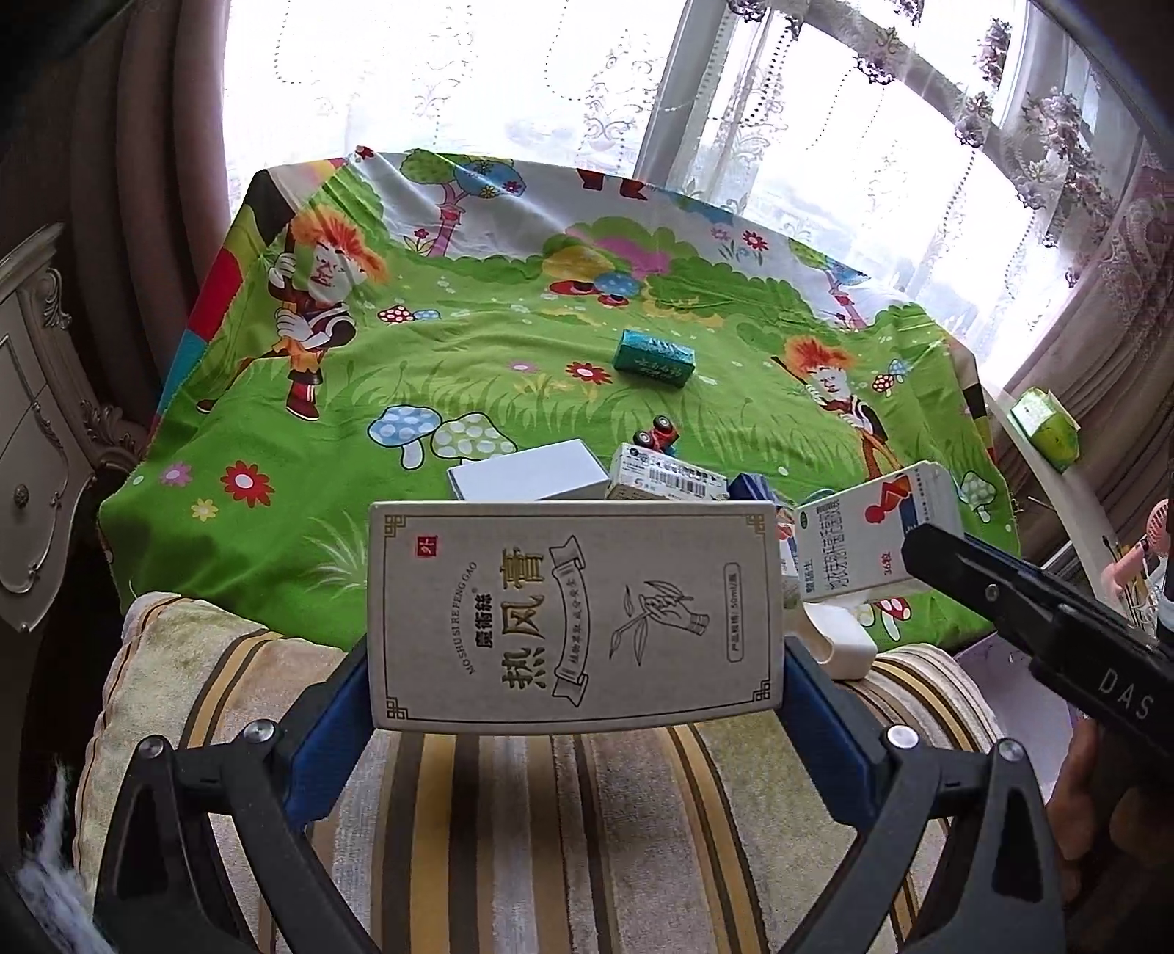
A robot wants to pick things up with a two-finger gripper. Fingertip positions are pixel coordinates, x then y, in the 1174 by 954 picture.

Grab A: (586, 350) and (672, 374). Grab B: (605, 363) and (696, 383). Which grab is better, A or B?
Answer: B

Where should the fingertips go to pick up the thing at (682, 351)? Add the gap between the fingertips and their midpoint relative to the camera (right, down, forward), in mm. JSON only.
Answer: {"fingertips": [[608, 354], [693, 378]], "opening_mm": 83, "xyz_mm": [67, -131, 403]}

